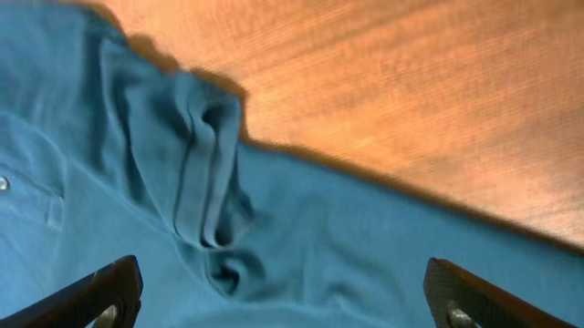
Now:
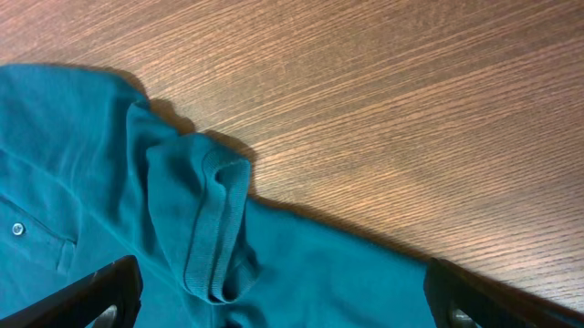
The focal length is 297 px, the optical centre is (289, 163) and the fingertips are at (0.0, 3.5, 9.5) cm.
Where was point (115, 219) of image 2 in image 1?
[98, 167]
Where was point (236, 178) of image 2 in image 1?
[225, 118]
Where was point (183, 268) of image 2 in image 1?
[173, 215]
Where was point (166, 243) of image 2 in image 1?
[154, 190]
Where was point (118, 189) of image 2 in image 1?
[98, 135]
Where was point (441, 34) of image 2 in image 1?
out of view
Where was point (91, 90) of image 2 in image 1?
[59, 24]
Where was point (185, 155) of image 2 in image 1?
[169, 96]
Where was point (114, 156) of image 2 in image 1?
[91, 98]
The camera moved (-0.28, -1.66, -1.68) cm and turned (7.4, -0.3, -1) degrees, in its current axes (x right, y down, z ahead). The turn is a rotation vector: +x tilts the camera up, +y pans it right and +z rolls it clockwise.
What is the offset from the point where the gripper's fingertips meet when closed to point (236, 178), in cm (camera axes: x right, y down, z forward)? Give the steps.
Match in image 1: (225, 118)
Lens distortion: small
Corrected for the turn = (225, 118) rotated by (-7.4, 0.3, 1) degrees = (228, 156)
Disparity in y = 156 - 178 = -22 px
Pixels from centre = 156 - 163 = -7 px
Depth = (focal length * move down - pixels from centre * move ahead) / disparity = (297 * (-1.66) - (-7) * (-1.68)) / (-22) = (-493.02 - 11.76) / (-22) = -504.78 / (-22) = 22.9 cm
Right of the camera = (x - centre x) * depth / focal length = (236 - 289) * 22.9 / 297 = -4.1 cm
Down from the camera = (y - centre y) * depth / focal length = (178 - 163) * 22.9 / 297 = 1.2 cm
From the fingertips = (right, down, depth) - fingertips = (-4.1, 1.2, 22.9) - (0.0, 3.5, 9.5) = (-4.1, -2.3, 13.4) cm
Between the fingers? no
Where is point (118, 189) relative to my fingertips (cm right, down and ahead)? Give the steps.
Match in image 1: (98, 135)
Lens distortion: small
Corrected for the turn = (98, 135) rotated by (-7.4, 0.3, 1) degrees = (101, 170)
Disparity in y = 170 - 189 = -19 px
Pixels from centre = 170 - 163 = 7 px
Depth = (focal length * move down - pixels from centre * move ahead) / disparity = (297 * (-1.66) - 7 * (-1.68)) / (-19) = (-493.02 - (-11.76)) / (-19) = -481.26 / (-19) = 25.3 cm
Right of the camera = (x - centre x) * depth / focal length = (118 - 289) * 25.3 / 297 = -14.6 cm
Down from the camera = (y - centre y) * depth / focal length = (189 - 163) * 25.3 / 297 = 2.2 cm
From the fingertips = (right, down, depth) - fingertips = (-14.6, 2.2, 25.3) - (0.0, 3.5, 9.5) = (-14.6, -1.3, 15.8) cm
Between the fingers? no
